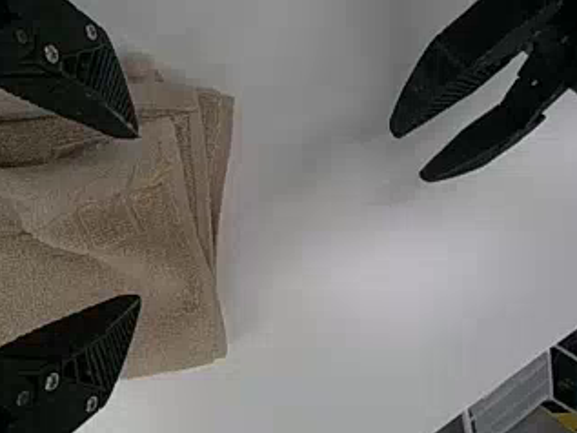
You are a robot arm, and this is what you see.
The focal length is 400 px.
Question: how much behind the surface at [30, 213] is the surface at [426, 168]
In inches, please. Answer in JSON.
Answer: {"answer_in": 4.2}

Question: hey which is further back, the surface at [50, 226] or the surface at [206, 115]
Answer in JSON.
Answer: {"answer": "surface at [206, 115]"}

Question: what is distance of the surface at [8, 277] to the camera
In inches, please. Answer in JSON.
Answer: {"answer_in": 8.7}

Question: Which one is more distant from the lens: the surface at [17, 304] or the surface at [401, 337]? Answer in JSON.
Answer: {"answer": "surface at [401, 337]"}

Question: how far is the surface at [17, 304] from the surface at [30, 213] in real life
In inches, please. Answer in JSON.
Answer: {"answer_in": 2.4}

